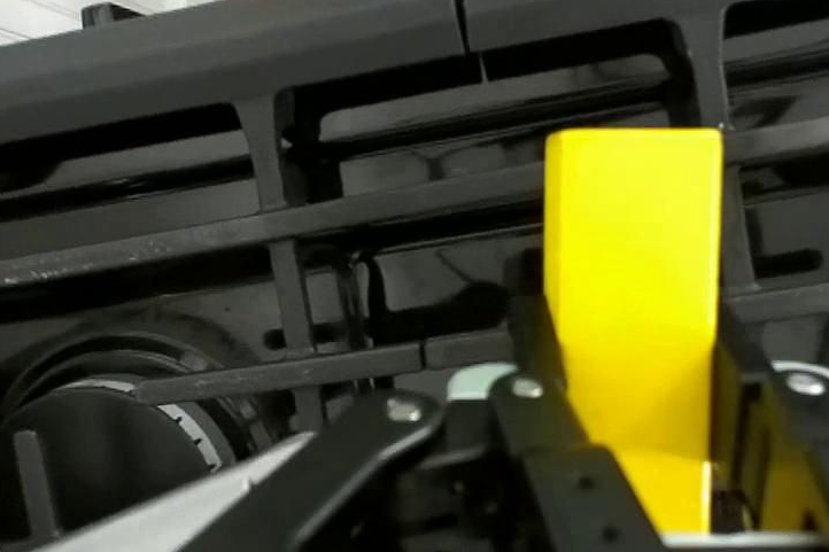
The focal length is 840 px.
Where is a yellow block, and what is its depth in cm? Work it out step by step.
Position in the image: (630, 223)
Opposite edges: (555, 325), (714, 331)
Size in the image = √((714 - 555)² + (331 - 325)²) = 159 px
True size ≈ 2.9 cm
Depth = focal length × true size / size in the image = 840 × 2.9 / 159 = 15.3 cm
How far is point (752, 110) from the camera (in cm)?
30.1
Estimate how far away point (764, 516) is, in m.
0.127
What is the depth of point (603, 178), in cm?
15.4
